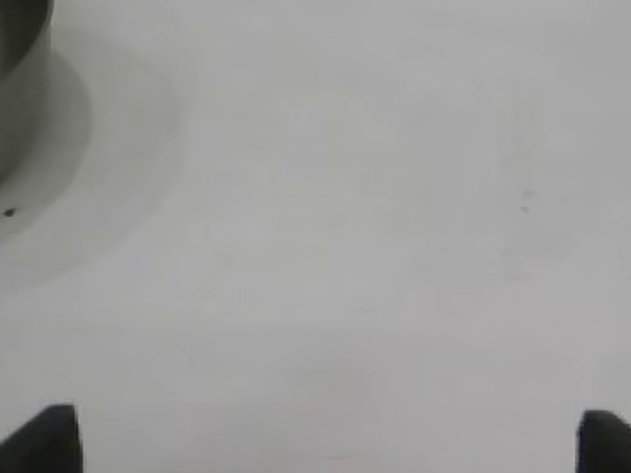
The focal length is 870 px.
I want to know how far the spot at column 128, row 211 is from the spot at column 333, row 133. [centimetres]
roughly 12.2 centimetres

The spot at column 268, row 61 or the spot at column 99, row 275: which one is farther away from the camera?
The more distant is the spot at column 268, row 61.

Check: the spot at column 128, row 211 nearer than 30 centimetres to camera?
no

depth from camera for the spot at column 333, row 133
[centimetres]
It's roughly 48.9 centimetres from the lens.

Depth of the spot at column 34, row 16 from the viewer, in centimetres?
I'd say 46.7 centimetres.

